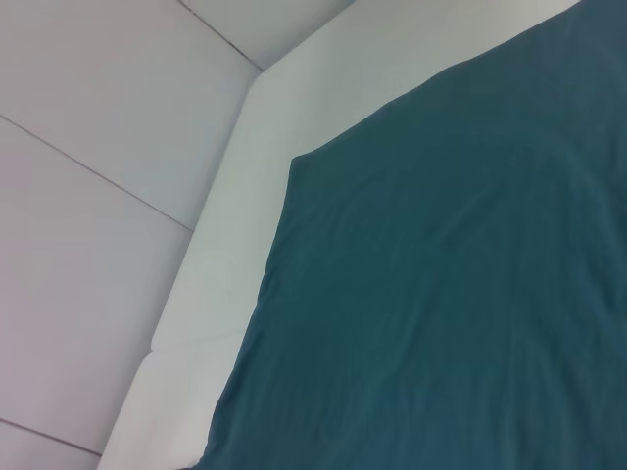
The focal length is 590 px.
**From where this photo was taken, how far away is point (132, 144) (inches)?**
Roughly 39.8 inches

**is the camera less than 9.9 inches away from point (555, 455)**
No

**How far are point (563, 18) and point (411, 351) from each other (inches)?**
Roughly 13.7 inches

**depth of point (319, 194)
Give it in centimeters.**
Roughly 74.2 centimeters

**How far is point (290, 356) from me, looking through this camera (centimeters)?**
Roughly 60.6 centimeters

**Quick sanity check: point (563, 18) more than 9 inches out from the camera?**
Yes

